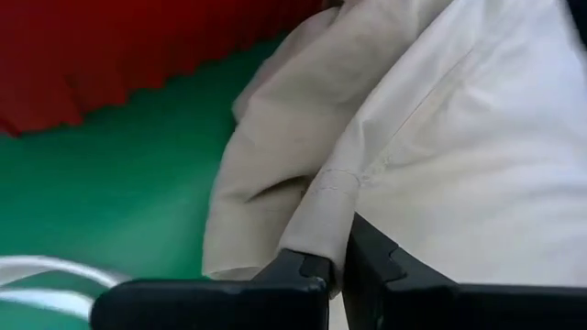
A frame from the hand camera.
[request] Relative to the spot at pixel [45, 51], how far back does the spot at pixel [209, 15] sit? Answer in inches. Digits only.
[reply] 2.4
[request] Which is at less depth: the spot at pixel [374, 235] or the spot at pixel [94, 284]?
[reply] spot at pixel [374, 235]
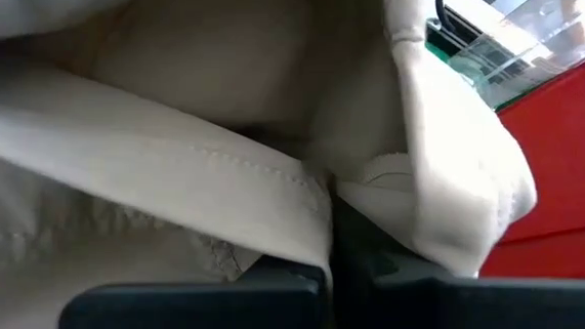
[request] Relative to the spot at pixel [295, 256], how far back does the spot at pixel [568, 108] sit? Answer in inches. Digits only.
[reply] 7.8
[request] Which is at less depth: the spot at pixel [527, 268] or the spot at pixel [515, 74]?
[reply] spot at pixel [527, 268]
